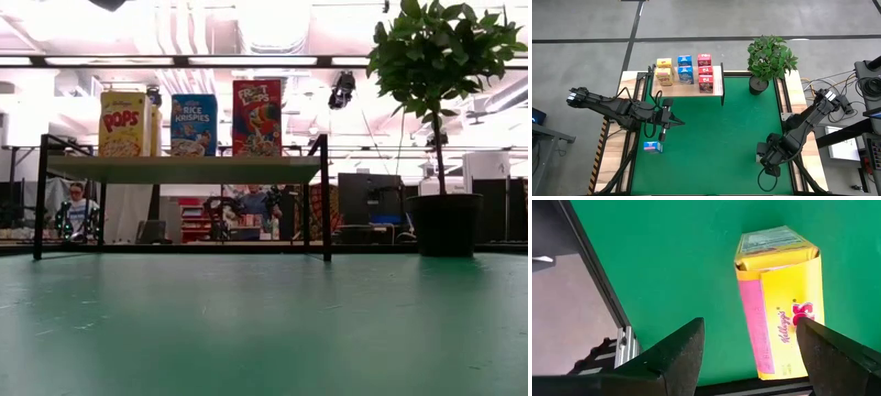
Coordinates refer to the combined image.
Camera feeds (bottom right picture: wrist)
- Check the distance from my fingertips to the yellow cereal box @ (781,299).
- 0.8 in
